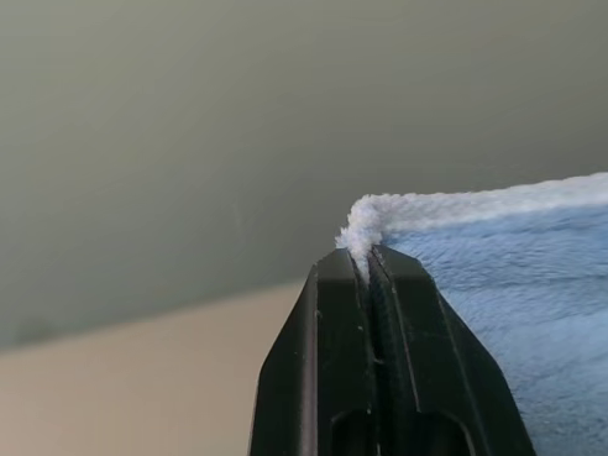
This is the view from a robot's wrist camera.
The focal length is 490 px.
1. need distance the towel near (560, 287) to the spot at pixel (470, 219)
27 millimetres
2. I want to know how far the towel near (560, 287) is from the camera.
105 millimetres
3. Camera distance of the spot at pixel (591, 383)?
99 millimetres
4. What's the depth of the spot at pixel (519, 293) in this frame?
105 millimetres
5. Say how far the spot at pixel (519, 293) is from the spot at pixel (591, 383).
23 millimetres
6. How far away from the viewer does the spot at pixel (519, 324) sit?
103 millimetres
